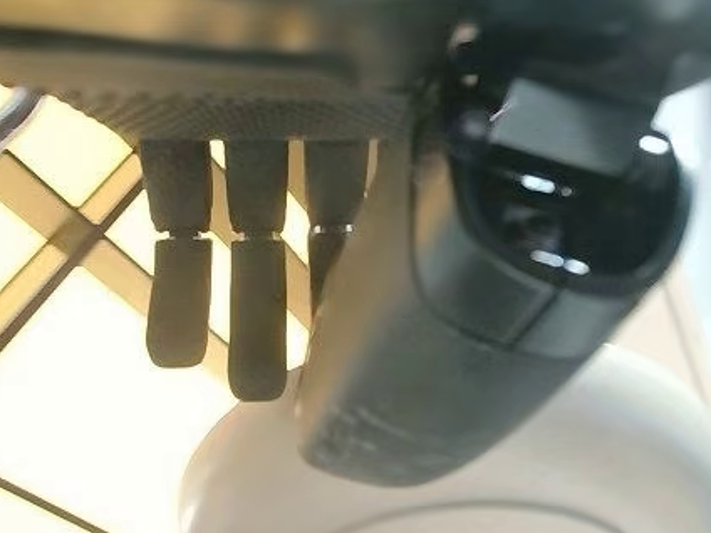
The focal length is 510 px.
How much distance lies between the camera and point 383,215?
0.07 metres

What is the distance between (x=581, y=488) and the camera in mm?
122

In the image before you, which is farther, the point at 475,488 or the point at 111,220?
the point at 111,220

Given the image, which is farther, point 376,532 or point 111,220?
point 111,220

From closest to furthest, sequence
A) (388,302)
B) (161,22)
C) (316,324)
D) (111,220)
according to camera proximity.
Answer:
1. (161,22)
2. (388,302)
3. (316,324)
4. (111,220)

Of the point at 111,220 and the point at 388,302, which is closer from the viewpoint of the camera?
the point at 388,302

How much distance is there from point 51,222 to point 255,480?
45.7cm

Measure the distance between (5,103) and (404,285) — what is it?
1.617 feet

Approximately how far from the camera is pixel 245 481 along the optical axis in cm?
12.2

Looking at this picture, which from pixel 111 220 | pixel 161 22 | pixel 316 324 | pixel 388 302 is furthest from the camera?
pixel 111 220

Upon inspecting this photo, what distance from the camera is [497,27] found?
0.05 metres

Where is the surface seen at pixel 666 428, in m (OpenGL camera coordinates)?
(0.071, -0.037, -0.122)

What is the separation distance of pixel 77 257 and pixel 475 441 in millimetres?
502

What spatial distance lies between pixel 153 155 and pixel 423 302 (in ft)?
0.26

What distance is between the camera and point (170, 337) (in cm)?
11.9

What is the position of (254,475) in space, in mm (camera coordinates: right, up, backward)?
(-25, -51, -121)

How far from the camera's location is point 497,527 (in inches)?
4.97

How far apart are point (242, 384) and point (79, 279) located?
44.8 cm

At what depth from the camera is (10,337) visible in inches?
17.37

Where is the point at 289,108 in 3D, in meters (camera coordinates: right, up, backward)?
(-0.010, 0.022, -0.073)

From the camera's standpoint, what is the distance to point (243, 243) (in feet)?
0.41

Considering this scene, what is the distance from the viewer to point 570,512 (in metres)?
0.12

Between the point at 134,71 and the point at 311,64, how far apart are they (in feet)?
0.07
